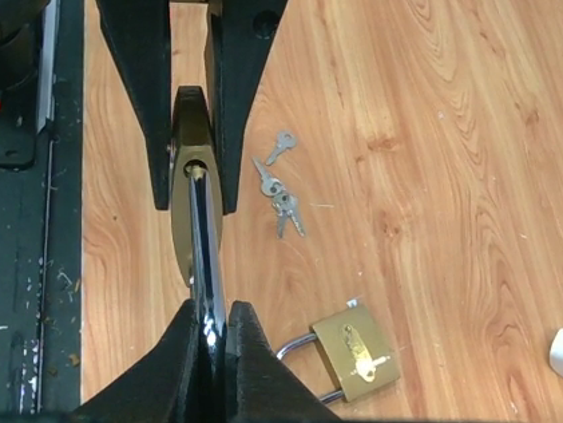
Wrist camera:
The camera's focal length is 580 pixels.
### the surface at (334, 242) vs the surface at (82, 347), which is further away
the surface at (334, 242)

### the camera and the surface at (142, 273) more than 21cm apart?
yes

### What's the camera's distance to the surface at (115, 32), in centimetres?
about 15.9cm

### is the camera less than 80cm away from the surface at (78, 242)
yes

